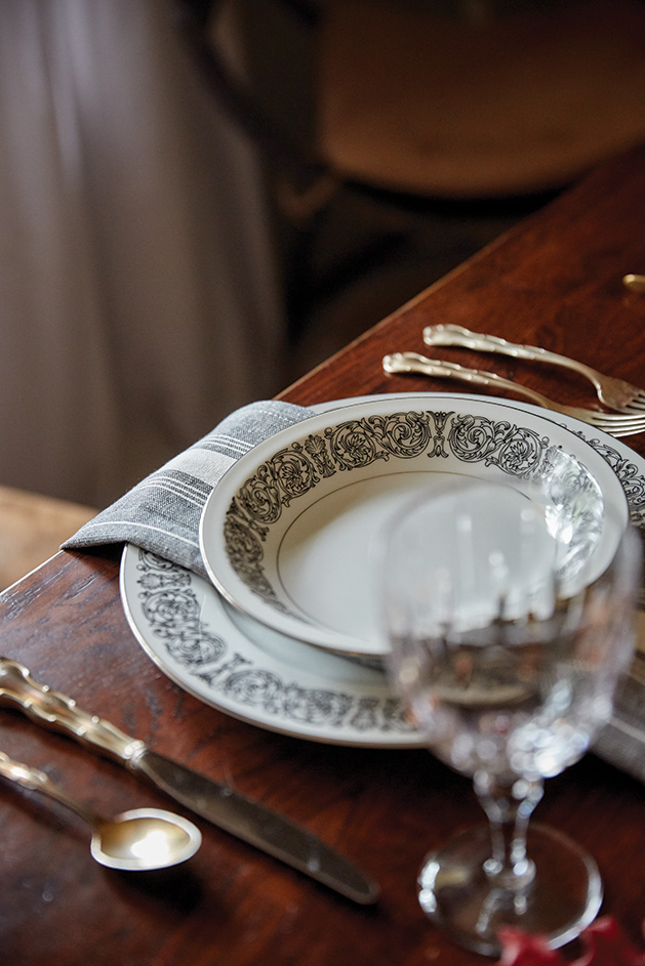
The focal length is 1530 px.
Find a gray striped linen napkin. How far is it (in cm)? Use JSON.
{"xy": [185, 488], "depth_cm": 79.6}
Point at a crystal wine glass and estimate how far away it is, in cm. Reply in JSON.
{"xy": [507, 695], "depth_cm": 55.6}
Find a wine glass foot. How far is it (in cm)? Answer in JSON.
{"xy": [499, 907], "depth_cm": 59.1}
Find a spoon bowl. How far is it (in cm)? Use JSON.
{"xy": [144, 840], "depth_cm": 62.6}
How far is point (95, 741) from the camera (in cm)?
65.8
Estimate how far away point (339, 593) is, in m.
0.71
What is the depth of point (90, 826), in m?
0.64
